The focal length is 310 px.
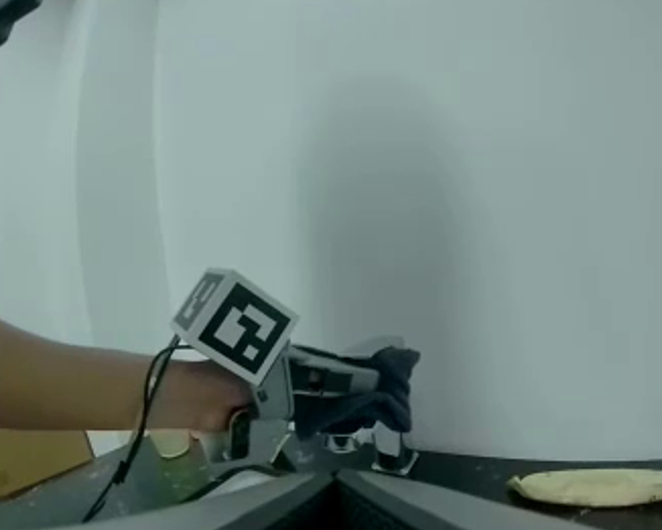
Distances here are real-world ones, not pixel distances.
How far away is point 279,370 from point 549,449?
0.373m

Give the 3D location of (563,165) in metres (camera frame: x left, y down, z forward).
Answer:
(-0.274, -0.129, 0.317)

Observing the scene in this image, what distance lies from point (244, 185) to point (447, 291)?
0.403 m

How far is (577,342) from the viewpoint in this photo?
30.1 cm

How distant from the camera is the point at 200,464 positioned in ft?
1.295

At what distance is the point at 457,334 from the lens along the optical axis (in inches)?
14.86

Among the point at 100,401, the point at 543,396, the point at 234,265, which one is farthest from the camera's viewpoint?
the point at 234,265

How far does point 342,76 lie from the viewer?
1.525 ft

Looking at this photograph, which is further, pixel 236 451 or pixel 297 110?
pixel 297 110

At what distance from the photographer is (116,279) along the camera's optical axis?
59.4cm

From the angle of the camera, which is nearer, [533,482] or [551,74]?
[533,482]

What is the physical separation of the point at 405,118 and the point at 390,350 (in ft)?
1.036

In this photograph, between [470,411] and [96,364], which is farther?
[470,411]

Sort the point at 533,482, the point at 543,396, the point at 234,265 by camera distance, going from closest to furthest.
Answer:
the point at 533,482
the point at 543,396
the point at 234,265

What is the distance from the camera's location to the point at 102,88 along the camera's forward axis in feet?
2.024

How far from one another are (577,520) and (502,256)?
0.302m

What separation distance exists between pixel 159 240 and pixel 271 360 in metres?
0.622

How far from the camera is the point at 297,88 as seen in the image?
50.7 cm

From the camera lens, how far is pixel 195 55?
65.3 cm

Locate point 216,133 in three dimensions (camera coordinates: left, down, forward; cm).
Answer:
(23.3, -27.8, 60.7)

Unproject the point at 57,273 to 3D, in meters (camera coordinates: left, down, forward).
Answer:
(0.687, -0.009, 0.629)

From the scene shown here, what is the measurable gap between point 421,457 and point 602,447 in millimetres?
247

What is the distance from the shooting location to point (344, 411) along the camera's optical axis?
0.267 metres
